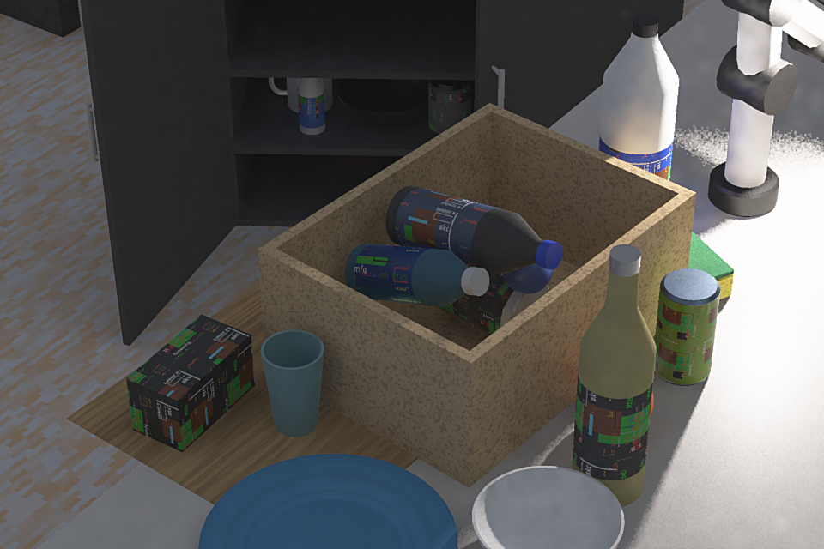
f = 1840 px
Question: Estimate how far the can at (686, 326) lies from the box at (190, 383) in the physical scene.
Answer: 0.54m

Question: what depth is the spot at pixel (479, 190) at
Answer: 2.28m

Question: How far away does the cup at (293, 380) sit from the point where this was shot?
Answer: 1.95m

Question: Let me know the depth of the can at (686, 326).
Answer: 2.02m

Question: Looking at this photo, would you say the spot at pixel (33, 205) is nearer to the camera than the spot at pixel (560, 375)? Reply YES or NO.
Answer: NO

Question: Along the viewing direction, how far away is the box at (190, 383)?
Answer: 1.97m

Question: Depth reading at the bottle at (615, 385)?
Answer: 1.82m

